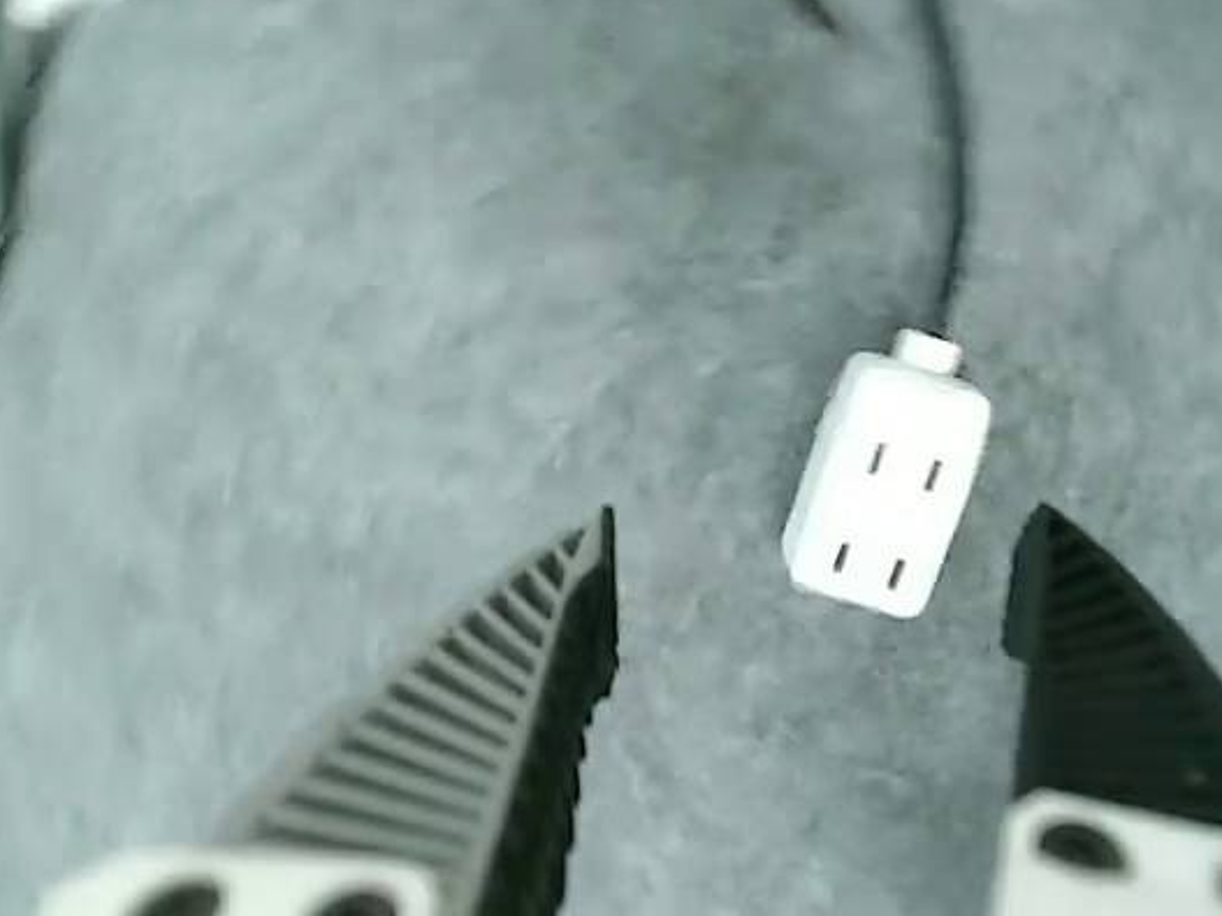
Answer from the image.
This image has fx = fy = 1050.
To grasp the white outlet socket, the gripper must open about three centimetres.
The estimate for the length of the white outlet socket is five centimetres.
